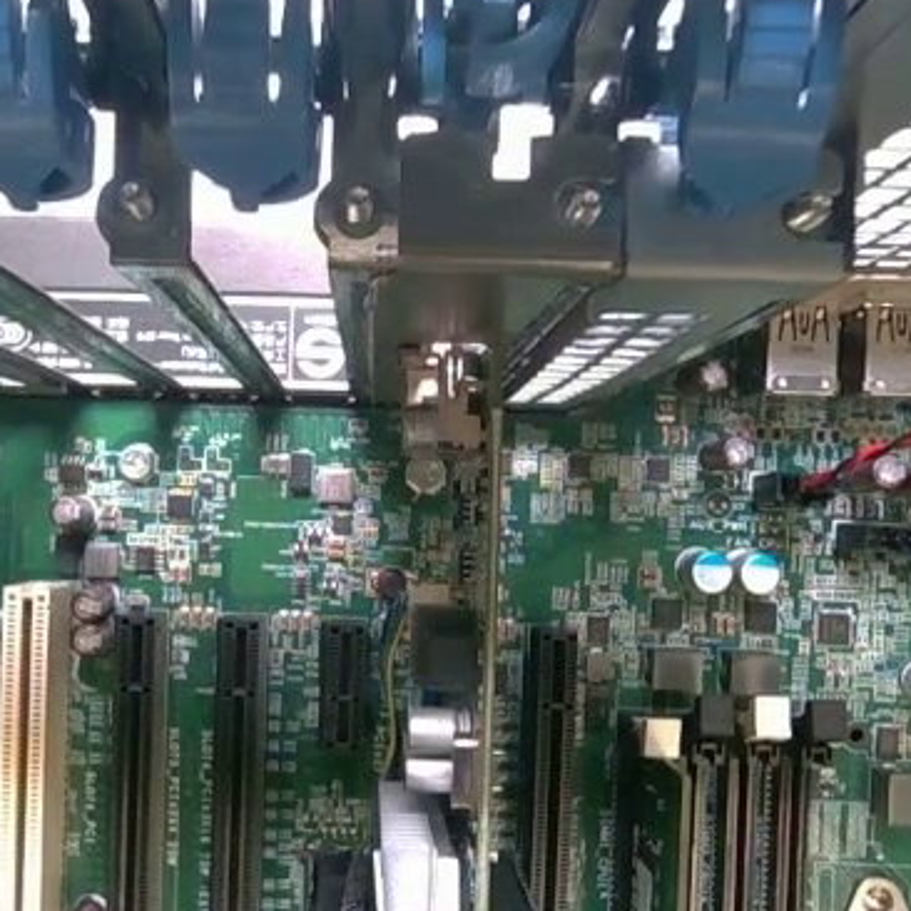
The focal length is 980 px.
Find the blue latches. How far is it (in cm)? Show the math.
Location: (240, 51)
Edges: (171, 95), (313, 84)
Apparent span = √((313 − 171)² + (95 − 84)²) = 142 px
Real span ≈ 1.1 cm
Depth = focal length × real span / apparent span = 980 × 1.1 / 142 = 7.6 cm
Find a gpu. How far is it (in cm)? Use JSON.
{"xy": [431, 700], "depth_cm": 14.1}
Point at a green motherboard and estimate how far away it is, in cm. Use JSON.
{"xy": [292, 528], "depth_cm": 20.1}
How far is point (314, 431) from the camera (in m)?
0.201
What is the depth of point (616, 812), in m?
0.197
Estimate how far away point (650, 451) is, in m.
0.198
